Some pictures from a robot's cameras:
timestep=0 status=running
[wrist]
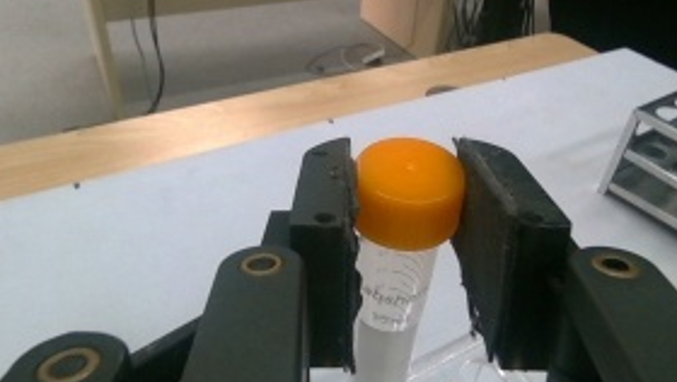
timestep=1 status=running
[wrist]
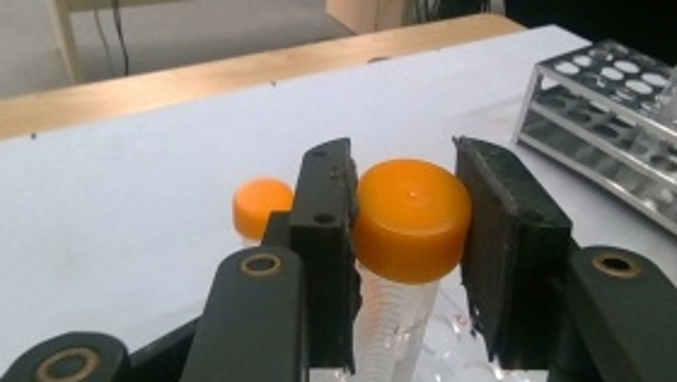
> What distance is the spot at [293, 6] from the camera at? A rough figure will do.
Estimated at 2.5 m.
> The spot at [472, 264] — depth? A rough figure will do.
It's 0.1 m away.
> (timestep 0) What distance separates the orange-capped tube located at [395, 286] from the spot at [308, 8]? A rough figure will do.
Roughly 2.5 m.
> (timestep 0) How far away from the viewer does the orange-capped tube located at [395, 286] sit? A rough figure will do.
It's 0.1 m away.
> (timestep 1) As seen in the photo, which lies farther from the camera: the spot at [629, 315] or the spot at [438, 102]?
Farther: the spot at [438, 102]
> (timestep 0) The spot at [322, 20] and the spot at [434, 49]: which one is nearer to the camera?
The spot at [434, 49] is nearer.
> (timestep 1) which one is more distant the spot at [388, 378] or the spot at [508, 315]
The spot at [388, 378] is deeper.
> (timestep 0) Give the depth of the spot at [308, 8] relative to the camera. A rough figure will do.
Maybe 2.5 m.
